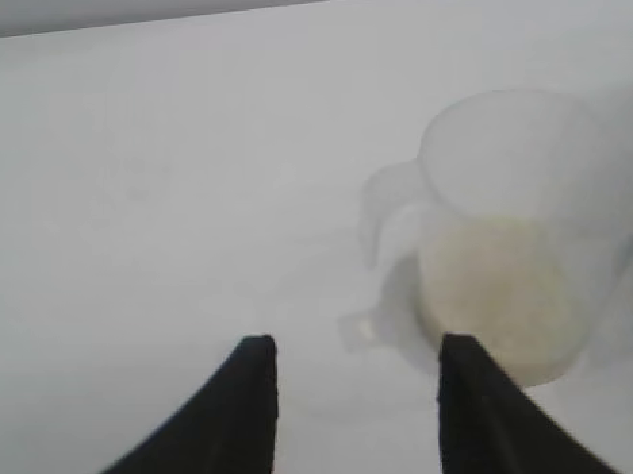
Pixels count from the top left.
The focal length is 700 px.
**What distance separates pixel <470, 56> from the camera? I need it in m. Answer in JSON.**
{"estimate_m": 0.387}

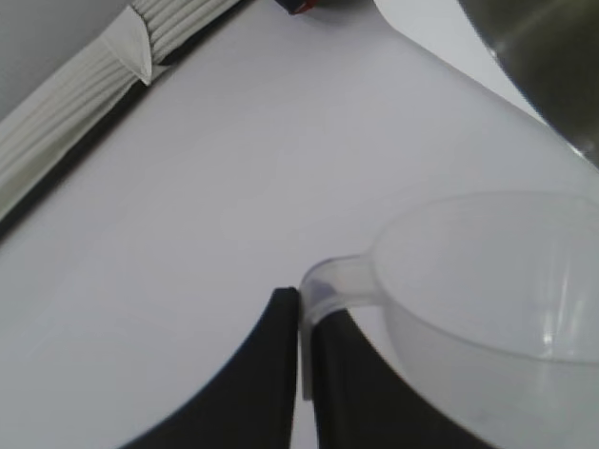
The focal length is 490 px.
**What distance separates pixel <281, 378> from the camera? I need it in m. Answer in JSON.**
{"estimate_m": 0.081}

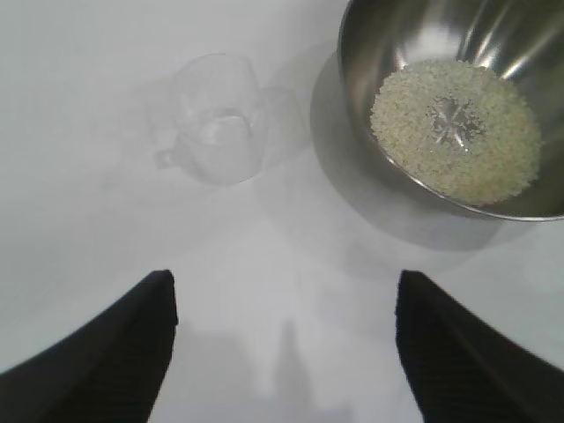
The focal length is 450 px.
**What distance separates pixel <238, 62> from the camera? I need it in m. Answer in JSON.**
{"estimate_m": 0.384}

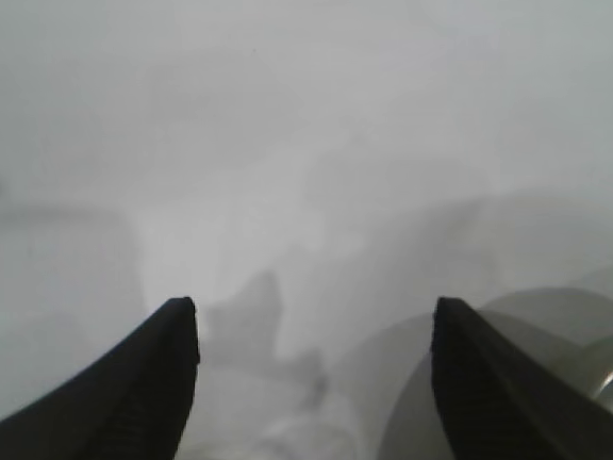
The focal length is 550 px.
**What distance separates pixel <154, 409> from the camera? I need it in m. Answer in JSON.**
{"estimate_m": 0.096}

